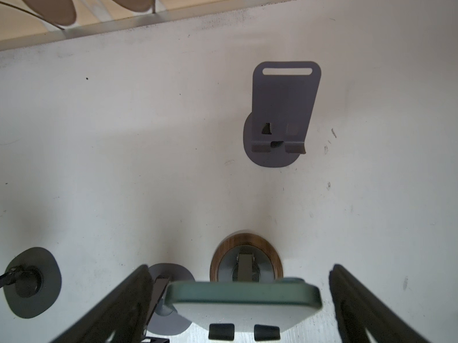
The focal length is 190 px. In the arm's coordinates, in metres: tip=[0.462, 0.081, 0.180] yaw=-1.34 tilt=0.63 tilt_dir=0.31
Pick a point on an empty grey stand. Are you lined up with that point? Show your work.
Empty grey stand: at (283, 111)
Where the gripper would land if lowered vertically: (238, 278)
Error right in the picture ≈ 0.038 m
Error up in the picture ≈ 0.114 m
Picture right, in the arm's axes = (cos(yaw), sin(yaw)) = (cos(-1.34), sin(-1.34)) = (0.229, -0.973)
Picture up, in the arm's axes = (-sin(yaw), cos(yaw)) = (0.973, 0.229)
Move = error right · picture right + error up · picture up = 0.038 · (0.229, -0.973) + 0.114 · (0.973, 0.229) = (0.120, -0.011) m
Target = tip + move = (0.462, 0.081) + (0.120, -0.011) = (0.582, 0.070) m
Length of the move = √(0.120² + (-0.011)²) = 0.121 m
Lined up (within 0.02 m)? 0.121 ≥ 0.02, so no
